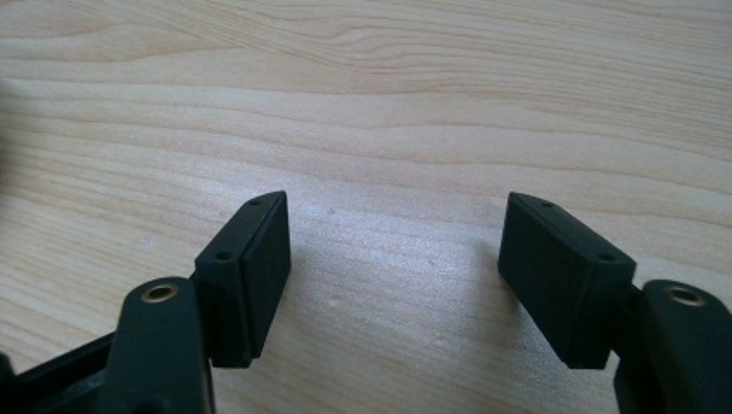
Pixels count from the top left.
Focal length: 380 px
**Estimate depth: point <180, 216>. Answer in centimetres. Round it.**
12 centimetres

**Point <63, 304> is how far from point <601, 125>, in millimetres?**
182 millimetres

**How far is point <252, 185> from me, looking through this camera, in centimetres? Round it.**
12 centimetres

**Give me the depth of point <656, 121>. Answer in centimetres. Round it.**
14 centimetres

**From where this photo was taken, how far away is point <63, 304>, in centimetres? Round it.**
10 centimetres

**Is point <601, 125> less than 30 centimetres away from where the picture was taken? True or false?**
true

